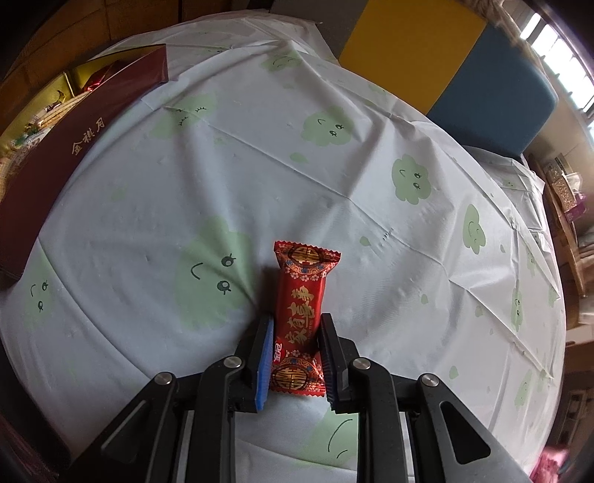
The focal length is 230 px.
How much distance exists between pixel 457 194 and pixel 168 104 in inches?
12.42

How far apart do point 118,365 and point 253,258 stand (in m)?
0.10

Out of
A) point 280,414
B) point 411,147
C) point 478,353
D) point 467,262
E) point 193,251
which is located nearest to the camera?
point 280,414

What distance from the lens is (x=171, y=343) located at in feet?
0.34

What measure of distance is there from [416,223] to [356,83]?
0.22 metres

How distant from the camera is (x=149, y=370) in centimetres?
9.5

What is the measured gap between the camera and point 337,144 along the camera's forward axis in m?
0.18

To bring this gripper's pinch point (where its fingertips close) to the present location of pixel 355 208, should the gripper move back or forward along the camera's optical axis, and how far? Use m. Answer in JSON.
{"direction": "forward", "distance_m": 0.030}

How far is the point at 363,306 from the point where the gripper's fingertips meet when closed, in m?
0.04

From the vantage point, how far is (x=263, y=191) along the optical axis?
14.7cm

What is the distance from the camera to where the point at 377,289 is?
0.14 meters

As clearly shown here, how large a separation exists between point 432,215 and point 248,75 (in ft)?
0.80

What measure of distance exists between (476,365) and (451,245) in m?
0.12

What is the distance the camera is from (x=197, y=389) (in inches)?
2.66

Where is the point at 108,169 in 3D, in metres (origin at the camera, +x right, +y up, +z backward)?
(-0.148, 0.071, -0.125)

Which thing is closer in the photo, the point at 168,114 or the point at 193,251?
the point at 193,251

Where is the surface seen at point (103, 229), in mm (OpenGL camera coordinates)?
(-128, 20, -112)

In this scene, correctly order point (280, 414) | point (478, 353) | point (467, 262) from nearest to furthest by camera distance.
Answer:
point (280, 414), point (478, 353), point (467, 262)

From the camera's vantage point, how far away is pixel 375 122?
0.675 ft

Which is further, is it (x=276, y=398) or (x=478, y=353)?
(x=478, y=353)

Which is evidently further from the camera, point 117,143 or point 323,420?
point 117,143

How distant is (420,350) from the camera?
0.439 ft

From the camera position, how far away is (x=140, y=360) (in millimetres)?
95

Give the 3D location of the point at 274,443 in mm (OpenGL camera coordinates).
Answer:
(-12, -102, -96)

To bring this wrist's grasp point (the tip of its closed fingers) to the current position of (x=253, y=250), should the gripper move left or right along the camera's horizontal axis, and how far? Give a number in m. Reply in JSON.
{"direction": "left", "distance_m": 0.025}

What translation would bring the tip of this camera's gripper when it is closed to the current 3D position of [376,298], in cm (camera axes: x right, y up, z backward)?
(5.2, 1.1, -1.1)

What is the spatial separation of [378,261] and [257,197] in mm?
92
